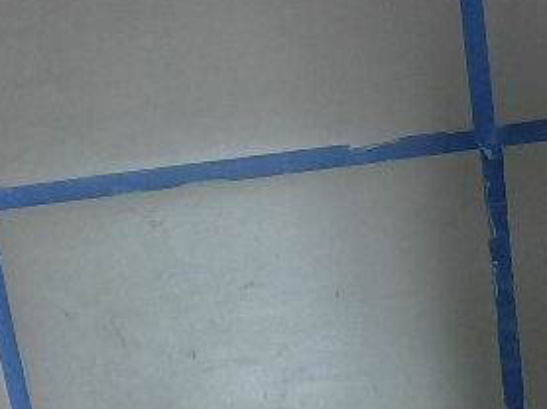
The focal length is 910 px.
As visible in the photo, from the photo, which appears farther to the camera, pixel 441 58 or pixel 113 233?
pixel 113 233

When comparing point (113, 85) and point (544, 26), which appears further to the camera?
point (113, 85)

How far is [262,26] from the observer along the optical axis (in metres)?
0.420

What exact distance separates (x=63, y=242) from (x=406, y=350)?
170 mm

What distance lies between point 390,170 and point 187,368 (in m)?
0.137

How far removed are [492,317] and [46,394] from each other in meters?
0.221

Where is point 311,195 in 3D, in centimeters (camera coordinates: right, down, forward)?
(1.8, -0.4, 42.6)

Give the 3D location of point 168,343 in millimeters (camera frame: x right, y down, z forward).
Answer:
(-51, 67, 444)

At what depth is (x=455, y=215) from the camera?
41.9 centimetres

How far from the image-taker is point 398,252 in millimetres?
425

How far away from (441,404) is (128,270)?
16.3 centimetres

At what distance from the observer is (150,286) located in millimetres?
441

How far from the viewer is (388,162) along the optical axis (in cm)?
42.0

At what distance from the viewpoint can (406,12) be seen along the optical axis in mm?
411

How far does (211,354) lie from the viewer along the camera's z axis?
17.41 inches

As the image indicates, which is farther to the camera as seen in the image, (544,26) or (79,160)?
(79,160)

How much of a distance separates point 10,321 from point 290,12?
19.8cm

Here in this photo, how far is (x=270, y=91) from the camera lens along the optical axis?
0.423 m

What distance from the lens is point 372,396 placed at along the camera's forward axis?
1.427ft

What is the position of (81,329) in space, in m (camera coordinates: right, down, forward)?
(-0.092, 0.061, 0.448)

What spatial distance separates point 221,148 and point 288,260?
0.060 m
